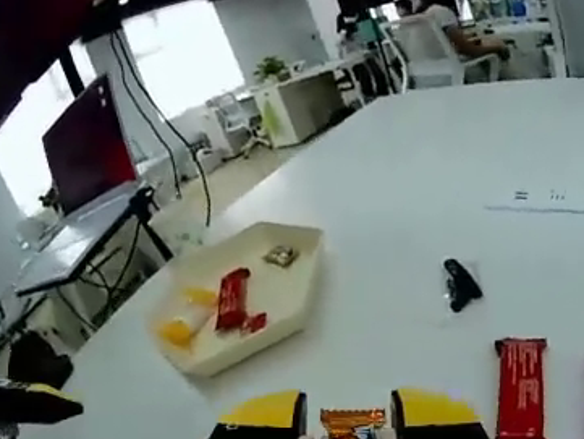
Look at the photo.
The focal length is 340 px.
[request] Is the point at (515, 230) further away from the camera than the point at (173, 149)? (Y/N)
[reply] N
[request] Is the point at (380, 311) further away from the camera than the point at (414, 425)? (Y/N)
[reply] Y
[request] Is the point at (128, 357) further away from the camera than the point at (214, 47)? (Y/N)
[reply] N
